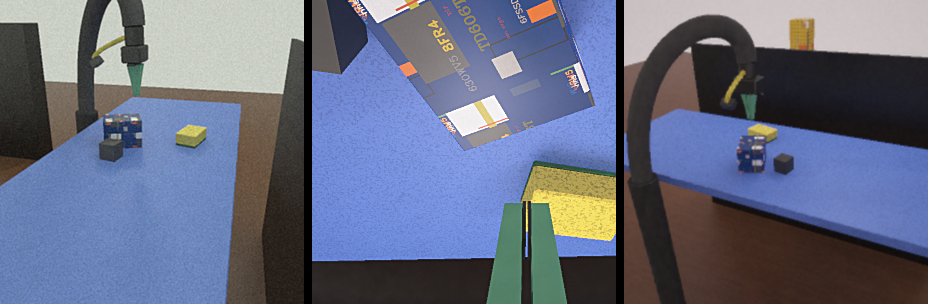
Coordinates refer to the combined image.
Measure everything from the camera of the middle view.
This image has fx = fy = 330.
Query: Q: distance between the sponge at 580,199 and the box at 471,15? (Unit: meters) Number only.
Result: 0.208
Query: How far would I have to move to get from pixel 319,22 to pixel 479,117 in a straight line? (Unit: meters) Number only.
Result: 0.105
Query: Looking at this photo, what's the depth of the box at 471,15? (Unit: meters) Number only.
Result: 0.145
